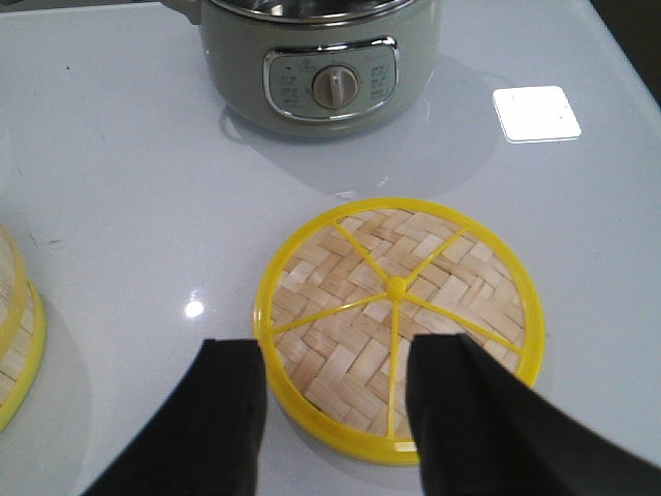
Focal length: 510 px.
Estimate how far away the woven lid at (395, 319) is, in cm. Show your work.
Physical size: about 22.1 cm
Endpoints: (278, 399), (505, 245)
Size in the image = sqrt((505 - 278)^2 + (399 - 245)^2) = 274 px
Distance = focal length * physical size / size in the image = 510 * 22.1 / 274 = 41.1 cm
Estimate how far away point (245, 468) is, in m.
0.084
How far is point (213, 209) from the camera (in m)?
0.486
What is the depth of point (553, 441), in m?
0.071
